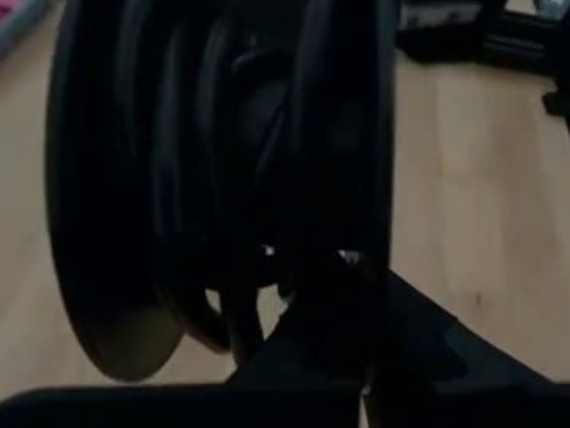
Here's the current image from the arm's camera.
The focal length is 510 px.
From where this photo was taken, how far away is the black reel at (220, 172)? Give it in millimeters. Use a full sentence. The camera sees the black reel at (220, 172) at a depth of 94 millimeters.
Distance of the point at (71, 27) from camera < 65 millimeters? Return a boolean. False
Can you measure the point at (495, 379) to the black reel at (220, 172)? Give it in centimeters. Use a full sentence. In the real scene, the point at (495, 379) and the black reel at (220, 172) are separated by 5.7 centimeters, point to point.
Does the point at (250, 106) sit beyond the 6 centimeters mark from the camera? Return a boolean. True
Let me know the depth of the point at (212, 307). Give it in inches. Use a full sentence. The point at (212, 307) sits 4.1 inches from the camera.
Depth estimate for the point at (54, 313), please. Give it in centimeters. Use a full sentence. From the viewpoint of this photo, the point at (54, 313) is 29.9 centimeters away.
